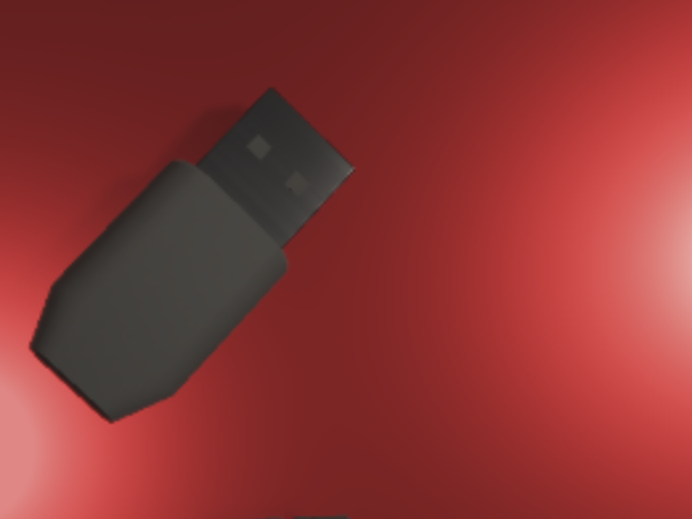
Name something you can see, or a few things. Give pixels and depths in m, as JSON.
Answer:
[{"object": "USB stick", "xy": [186, 260], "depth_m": 0.133}]

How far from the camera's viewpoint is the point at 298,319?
14.4cm

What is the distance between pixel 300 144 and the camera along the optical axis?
14.0cm

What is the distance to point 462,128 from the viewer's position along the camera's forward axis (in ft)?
0.501

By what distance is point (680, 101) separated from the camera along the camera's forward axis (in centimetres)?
16.1

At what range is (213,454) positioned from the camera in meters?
0.139

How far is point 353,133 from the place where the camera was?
149mm

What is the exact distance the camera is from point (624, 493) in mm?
152
